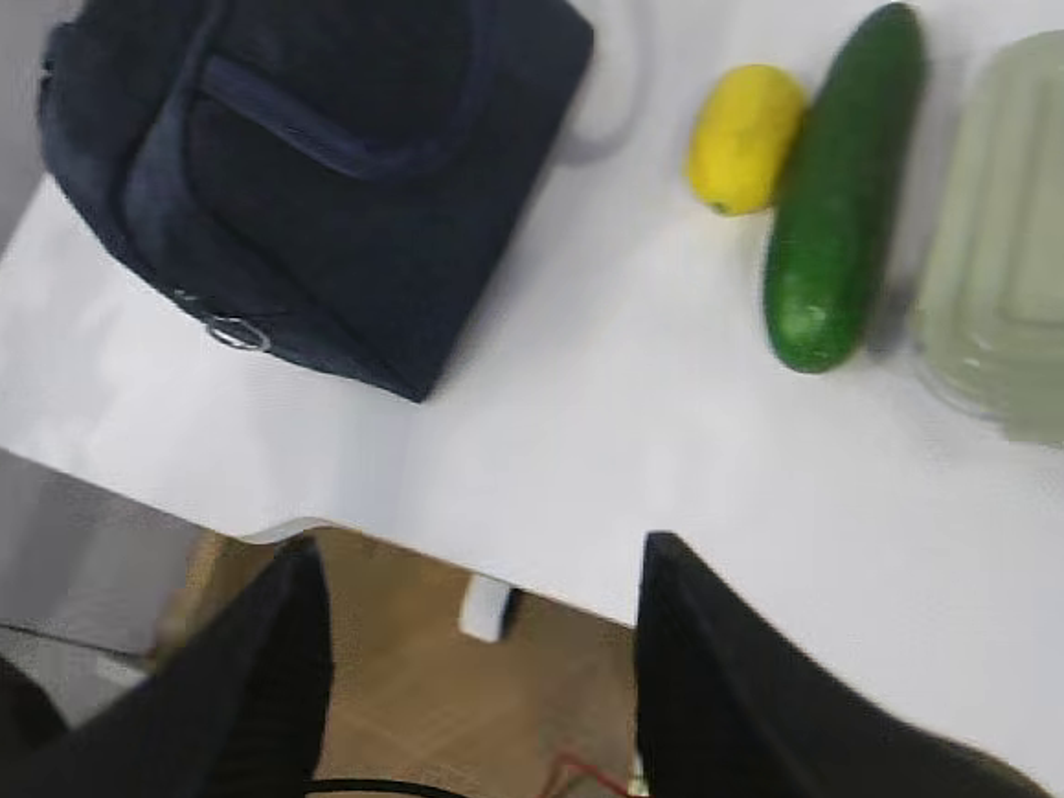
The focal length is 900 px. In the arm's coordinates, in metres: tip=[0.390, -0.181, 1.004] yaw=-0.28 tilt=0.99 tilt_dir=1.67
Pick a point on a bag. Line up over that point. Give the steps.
Bag: pixel (335, 166)
Spot straight below the gripper: (809, 753)
Offset right in the picture: about -0.128 m
Offset up in the picture: about 0.224 m
Picture right, in the arm's axes = (cos(yaw), sin(yaw)) = (cos(-0.28), sin(-0.28)) = (0.961, -0.276)
Picture up, in the arm's axes = (-sin(yaw), cos(yaw)) = (0.276, 0.961)
Move = offset right * picture right + offset up * picture up = -0.128 * (0.961, -0.276) + 0.224 * (0.276, 0.961) = (-0.061, 0.251) m
Target = tip + move = (0.390, -0.181) + (-0.061, 0.251) = (0.329, 0.070) m
Length of the move = sqrt((-0.061)^2 + 0.251^2) = 0.258 m
Lined up already (within 0.02 m)? 0.258 >= 0.02, so no
